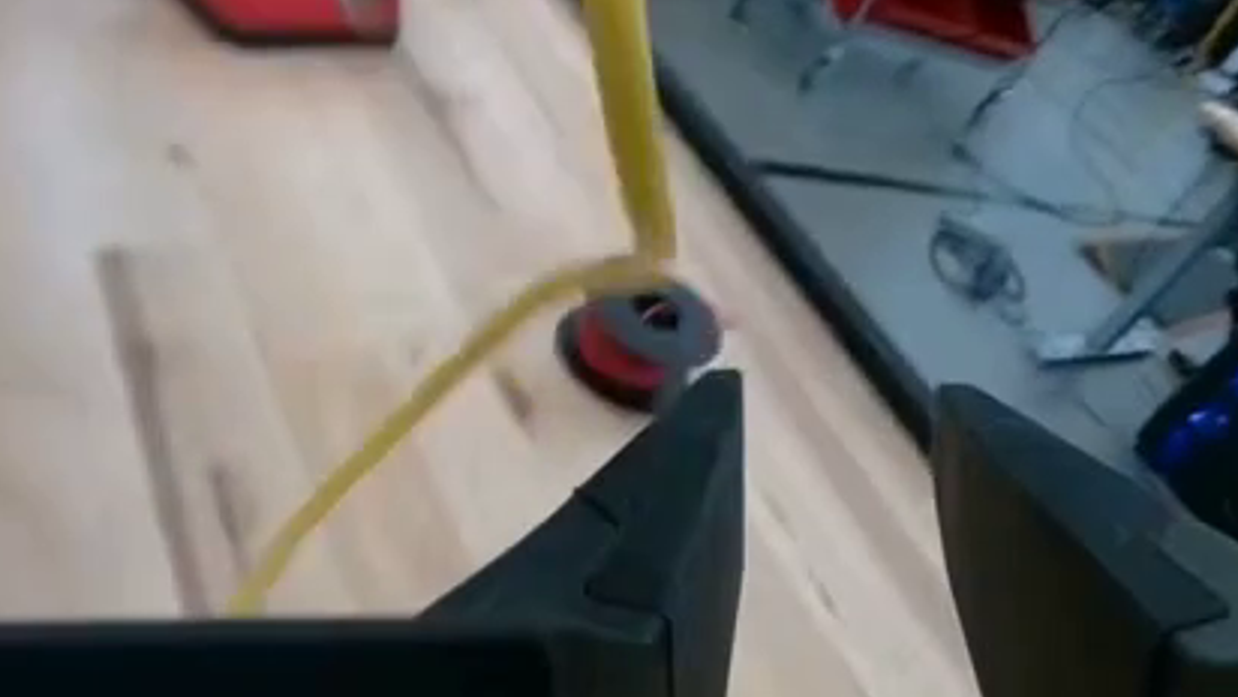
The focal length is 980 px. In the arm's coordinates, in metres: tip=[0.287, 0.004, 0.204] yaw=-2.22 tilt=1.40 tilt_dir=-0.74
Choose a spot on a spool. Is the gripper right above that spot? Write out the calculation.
Spool: at (638, 340)
Spot straight below the gripper: below the image
Offset right in the image ≈ 0.025 m
Offset up in the image ≈ 0.250 m
Image right, in the arm's axes = (cos(yaw), sin(yaw)) = (cos(-2.22), sin(-2.22)) = (-0.605, -0.797)
Image up, in the arm's axes = (-sin(yaw), cos(yaw)) = (0.797, -0.605)
Move = offset right × image right + offset up × image up = 0.025 × (-0.605, -0.797) + 0.250 × (0.797, -0.605) = (0.184, -0.171) m
New position = tip + move = (0.287, 0.004) + (0.184, -0.171) = (0.471, -0.167) m
Length of the move = √(0.184² + (-0.171)²) = 0.251 m
Lined up (within 0.02 m)? 0.251 ≥ 0.02, so no
